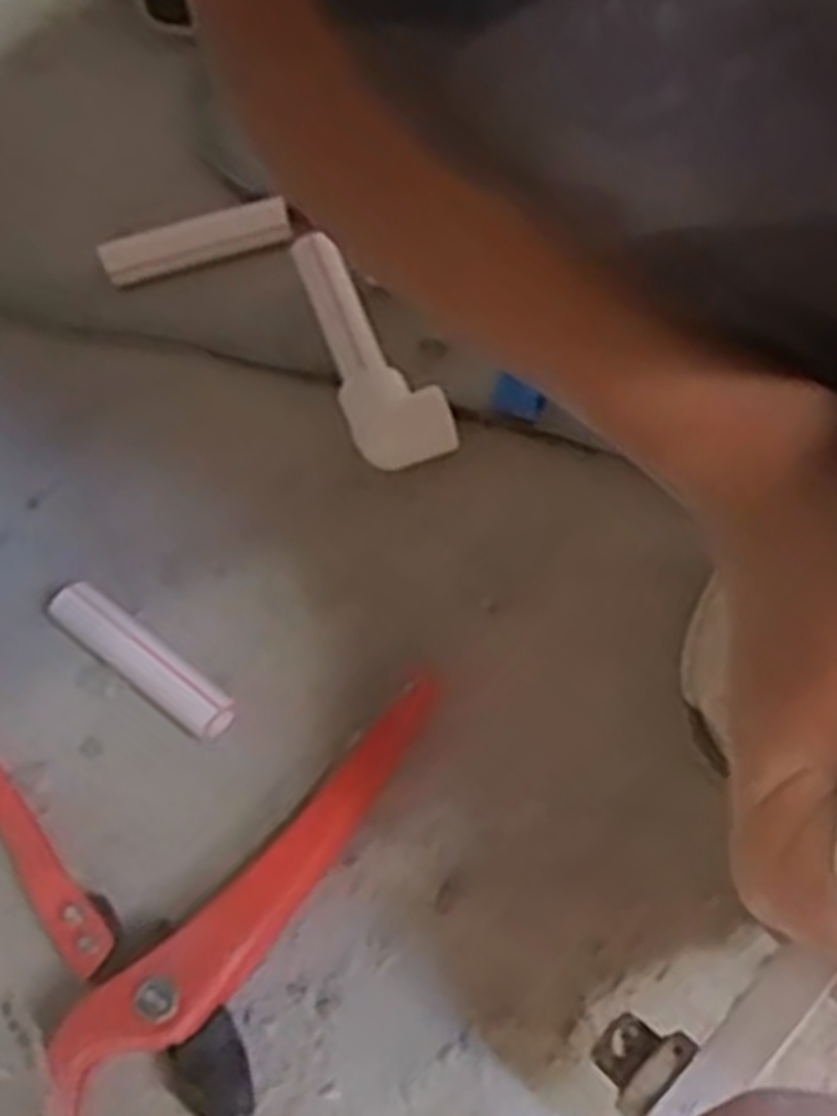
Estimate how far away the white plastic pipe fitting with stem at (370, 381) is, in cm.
58.3
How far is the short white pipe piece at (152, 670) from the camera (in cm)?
53.4
